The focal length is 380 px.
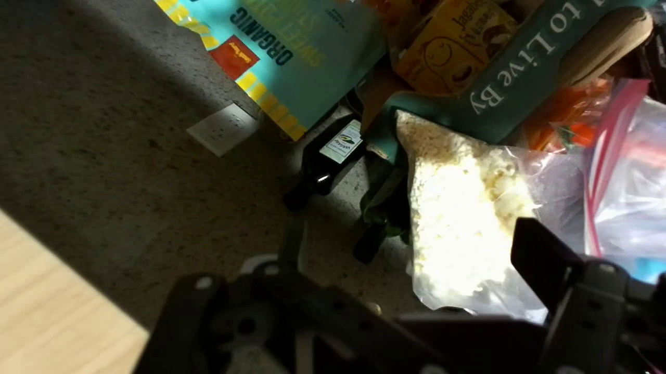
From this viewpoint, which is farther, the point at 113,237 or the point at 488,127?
the point at 113,237

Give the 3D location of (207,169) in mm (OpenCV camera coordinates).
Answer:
(-194, -28, 575)

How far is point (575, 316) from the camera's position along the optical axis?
8.7 centimetres

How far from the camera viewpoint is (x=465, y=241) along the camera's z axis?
329 millimetres

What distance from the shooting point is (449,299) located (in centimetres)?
37.5

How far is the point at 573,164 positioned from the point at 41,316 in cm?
32.0

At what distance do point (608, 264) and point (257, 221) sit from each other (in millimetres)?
484

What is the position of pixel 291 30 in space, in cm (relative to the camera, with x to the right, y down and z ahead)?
(-5.3, -18.2, 44.2)

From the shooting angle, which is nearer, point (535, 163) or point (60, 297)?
point (60, 297)

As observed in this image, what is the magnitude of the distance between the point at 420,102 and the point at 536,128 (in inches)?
3.95

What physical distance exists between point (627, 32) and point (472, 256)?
0.650 ft

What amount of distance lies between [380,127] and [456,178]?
10.5cm

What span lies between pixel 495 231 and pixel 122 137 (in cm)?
50.5

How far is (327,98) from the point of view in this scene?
440 mm

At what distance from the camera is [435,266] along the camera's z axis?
34.9 cm

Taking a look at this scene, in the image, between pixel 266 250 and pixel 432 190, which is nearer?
pixel 432 190

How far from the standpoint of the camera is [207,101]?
0.653 meters

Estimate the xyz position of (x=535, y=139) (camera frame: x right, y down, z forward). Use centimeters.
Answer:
(16.8, -4.1, 32.3)

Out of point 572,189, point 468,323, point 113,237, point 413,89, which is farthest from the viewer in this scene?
point 413,89

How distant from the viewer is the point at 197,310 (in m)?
0.096

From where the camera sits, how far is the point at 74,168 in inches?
19.34

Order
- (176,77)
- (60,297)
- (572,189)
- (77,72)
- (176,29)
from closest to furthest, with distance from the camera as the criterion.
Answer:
(60,297) → (572,189) → (77,72) → (176,77) → (176,29)

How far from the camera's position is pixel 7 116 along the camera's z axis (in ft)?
1.612
